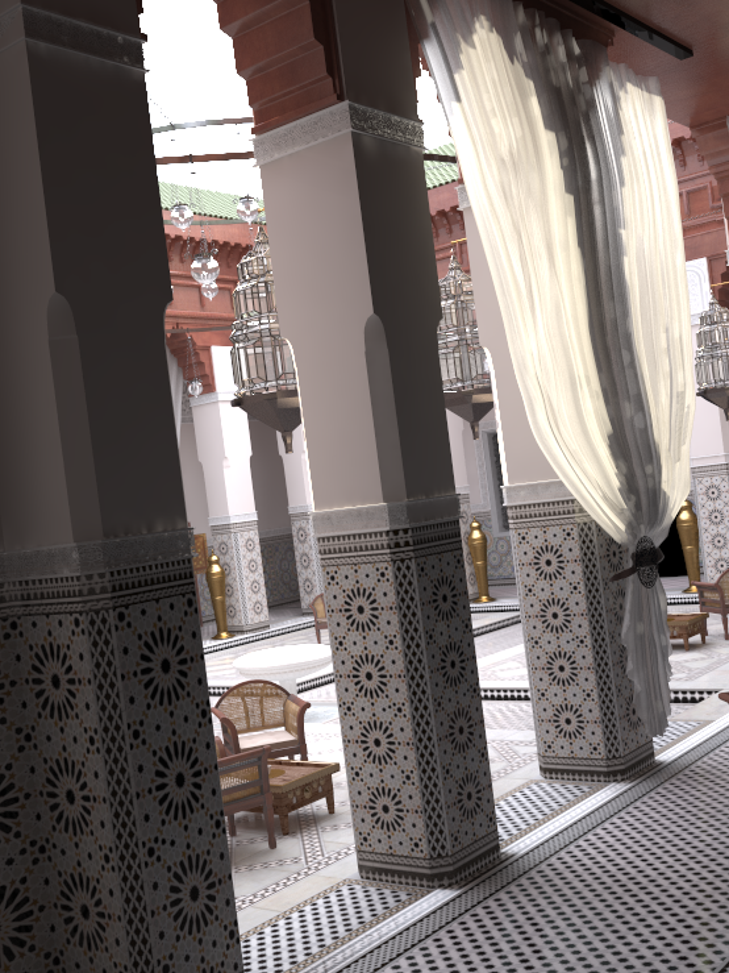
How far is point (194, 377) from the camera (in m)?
6.136
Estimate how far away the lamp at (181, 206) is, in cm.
402.6
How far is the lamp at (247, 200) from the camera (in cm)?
403.7
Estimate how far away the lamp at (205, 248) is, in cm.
320.6
